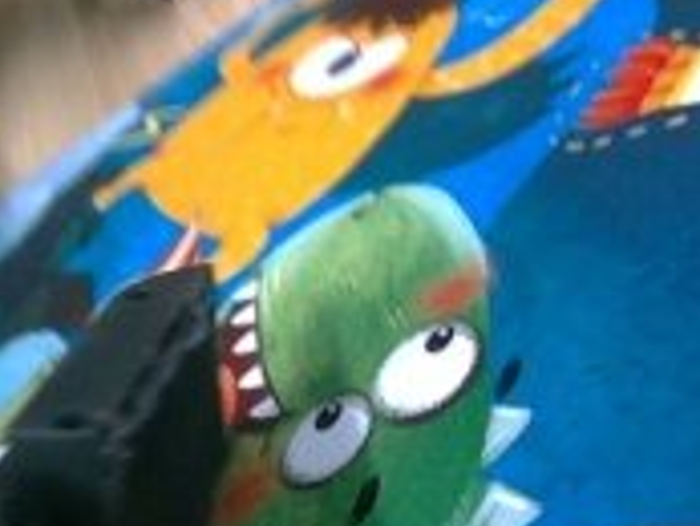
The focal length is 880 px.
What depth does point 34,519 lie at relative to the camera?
7.8 cm

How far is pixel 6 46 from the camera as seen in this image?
303mm

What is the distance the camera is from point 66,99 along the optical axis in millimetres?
269

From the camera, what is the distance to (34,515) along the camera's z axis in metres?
0.078

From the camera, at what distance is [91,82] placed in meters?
0.268
